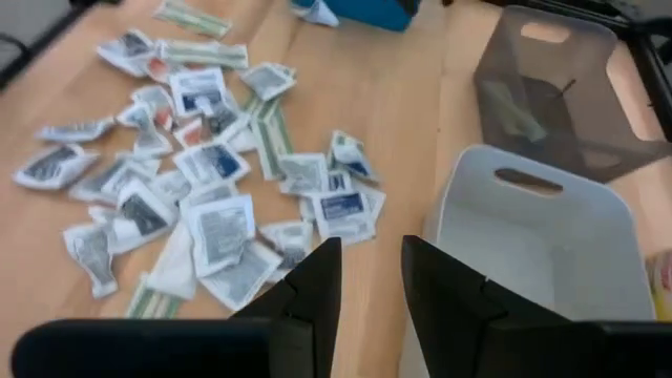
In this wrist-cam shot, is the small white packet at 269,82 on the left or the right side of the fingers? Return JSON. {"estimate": "left"}
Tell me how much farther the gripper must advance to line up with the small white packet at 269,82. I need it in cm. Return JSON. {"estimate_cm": 28.3}
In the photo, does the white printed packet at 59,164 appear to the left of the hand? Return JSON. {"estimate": true}
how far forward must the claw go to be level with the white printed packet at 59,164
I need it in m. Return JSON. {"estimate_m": 0.174}
